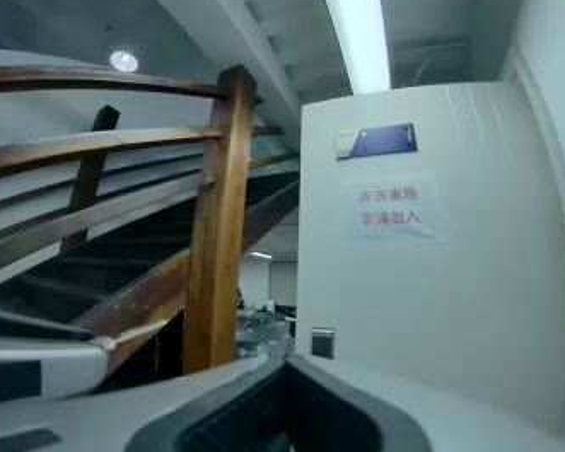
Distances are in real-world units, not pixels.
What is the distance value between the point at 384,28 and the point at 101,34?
1774mm

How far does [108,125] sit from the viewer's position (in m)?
1.810

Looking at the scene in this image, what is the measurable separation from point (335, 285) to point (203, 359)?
54.8 centimetres

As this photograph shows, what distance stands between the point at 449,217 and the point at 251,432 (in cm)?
82.3

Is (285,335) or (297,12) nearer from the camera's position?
(297,12)

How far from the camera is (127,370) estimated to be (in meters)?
1.041

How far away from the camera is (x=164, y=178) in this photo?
243.9 cm

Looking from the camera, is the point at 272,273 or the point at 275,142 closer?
the point at 275,142

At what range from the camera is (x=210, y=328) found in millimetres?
884

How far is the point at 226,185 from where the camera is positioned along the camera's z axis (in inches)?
39.98

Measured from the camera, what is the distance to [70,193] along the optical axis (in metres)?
1.652

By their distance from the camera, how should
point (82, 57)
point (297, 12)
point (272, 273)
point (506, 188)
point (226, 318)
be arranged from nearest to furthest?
1. point (506, 188)
2. point (226, 318)
3. point (297, 12)
4. point (82, 57)
5. point (272, 273)

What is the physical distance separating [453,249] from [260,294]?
4.543 m

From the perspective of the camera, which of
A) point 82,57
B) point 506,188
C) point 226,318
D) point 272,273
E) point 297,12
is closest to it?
point 506,188

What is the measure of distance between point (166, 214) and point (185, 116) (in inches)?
46.02

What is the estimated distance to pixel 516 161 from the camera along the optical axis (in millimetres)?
650

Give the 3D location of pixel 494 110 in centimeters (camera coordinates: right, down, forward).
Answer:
(74.5, -41.2, 70.9)

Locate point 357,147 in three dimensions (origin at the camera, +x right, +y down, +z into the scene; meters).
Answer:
(0.267, -0.281, 0.877)

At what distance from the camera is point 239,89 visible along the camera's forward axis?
1141 millimetres

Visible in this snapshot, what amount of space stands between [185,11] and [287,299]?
4603mm

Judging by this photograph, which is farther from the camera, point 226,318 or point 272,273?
point 272,273

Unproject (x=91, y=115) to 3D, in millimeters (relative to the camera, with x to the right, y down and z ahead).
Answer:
(-1554, -899, 1732)

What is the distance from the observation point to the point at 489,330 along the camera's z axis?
58.8 centimetres
